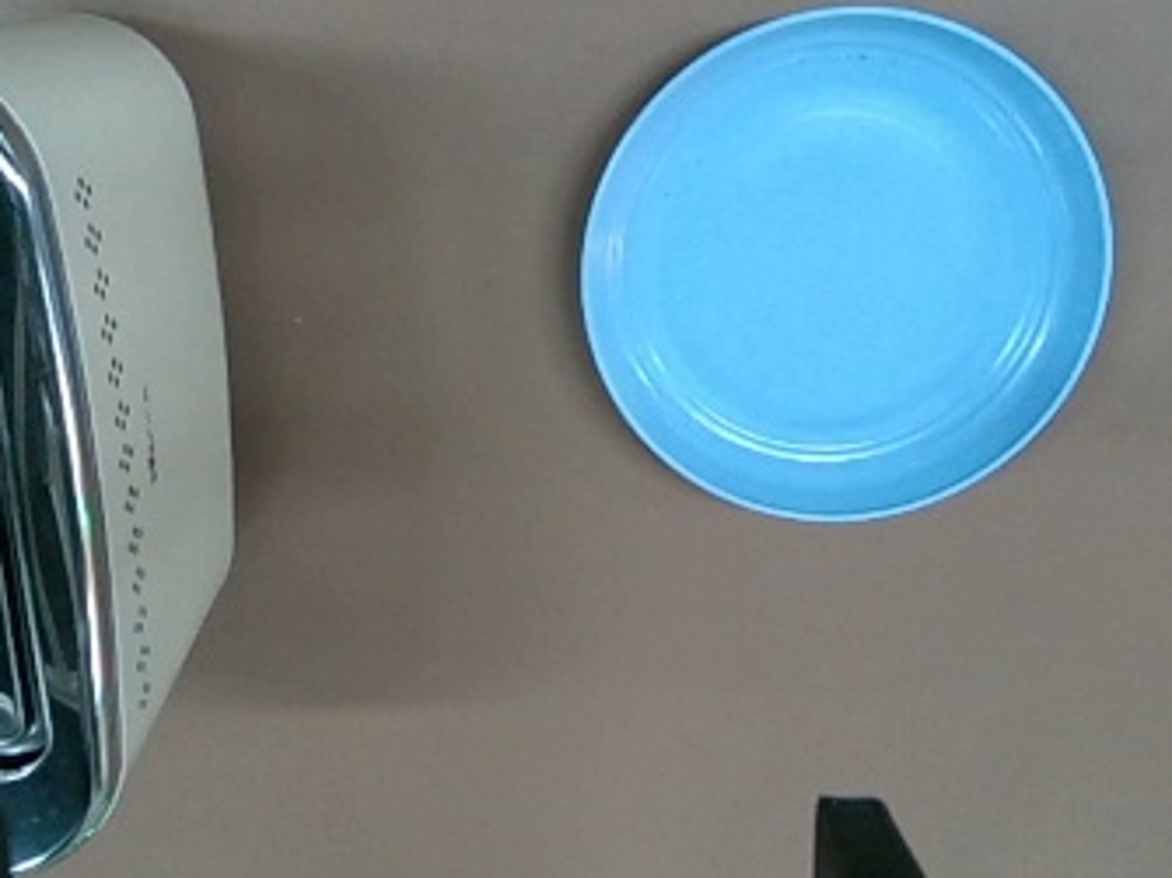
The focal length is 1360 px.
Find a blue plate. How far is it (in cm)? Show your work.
Location: (851, 222)
Edges: (586, 264), (1110, 264)
Apparent size = 1110 - 586 = 524 px
Real size ≈ 19.8 cm
Depth = focal length × real size / apparent size = 1360 × 19.8 / 524 = 51.4 cm
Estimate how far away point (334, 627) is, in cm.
57.5
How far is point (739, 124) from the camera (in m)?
0.510
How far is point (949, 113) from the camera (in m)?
0.507
